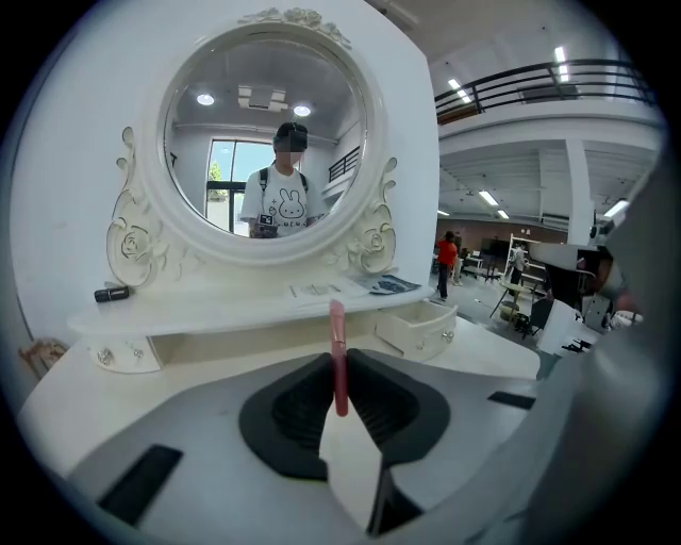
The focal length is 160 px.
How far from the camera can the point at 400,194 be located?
0.467 m

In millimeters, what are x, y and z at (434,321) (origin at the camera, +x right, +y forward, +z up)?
(162, 242, -89)

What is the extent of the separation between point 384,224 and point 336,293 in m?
0.226

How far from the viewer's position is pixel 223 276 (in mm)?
262

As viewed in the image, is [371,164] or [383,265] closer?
[371,164]

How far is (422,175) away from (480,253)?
5483 mm

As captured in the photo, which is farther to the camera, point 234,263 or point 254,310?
point 234,263

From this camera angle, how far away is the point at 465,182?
3082 millimetres

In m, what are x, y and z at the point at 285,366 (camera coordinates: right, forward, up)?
(-0.030, 0.082, -0.056)

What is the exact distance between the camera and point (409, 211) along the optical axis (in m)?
0.502

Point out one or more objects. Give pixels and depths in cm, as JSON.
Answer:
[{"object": "stick", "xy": [337, 357], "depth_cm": 9.9}]

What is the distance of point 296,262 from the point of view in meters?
0.316

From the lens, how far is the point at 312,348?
273mm

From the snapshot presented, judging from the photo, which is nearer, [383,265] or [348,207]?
[348,207]

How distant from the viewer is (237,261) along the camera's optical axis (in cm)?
26.0

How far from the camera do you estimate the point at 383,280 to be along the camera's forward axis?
15.41 inches

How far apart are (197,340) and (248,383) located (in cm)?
30.3

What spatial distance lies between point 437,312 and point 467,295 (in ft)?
13.984
